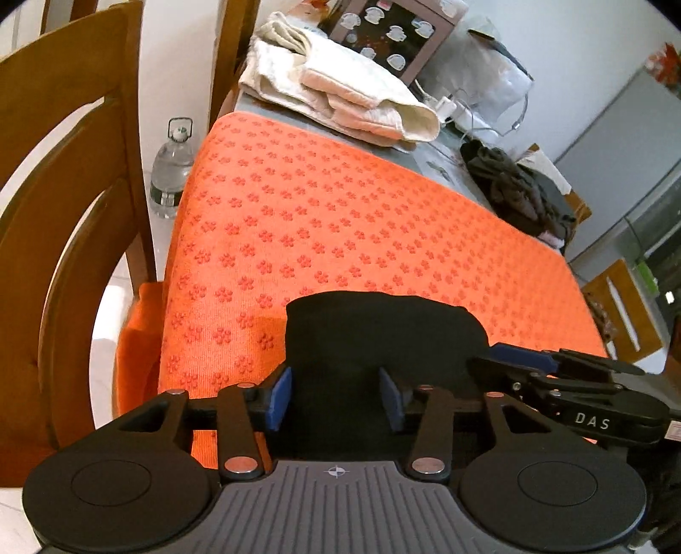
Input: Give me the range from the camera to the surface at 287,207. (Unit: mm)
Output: Around 272 mm.
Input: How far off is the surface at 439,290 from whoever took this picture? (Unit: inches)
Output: I'd estimate 12.3 in.
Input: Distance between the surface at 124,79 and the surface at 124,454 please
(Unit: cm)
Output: I'd say 37.8 cm.
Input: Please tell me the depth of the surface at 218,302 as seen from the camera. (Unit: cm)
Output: Approximately 19.3 cm.
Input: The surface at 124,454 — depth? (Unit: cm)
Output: Roughly 5.6 cm from the viewpoint.
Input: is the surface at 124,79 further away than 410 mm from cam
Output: no
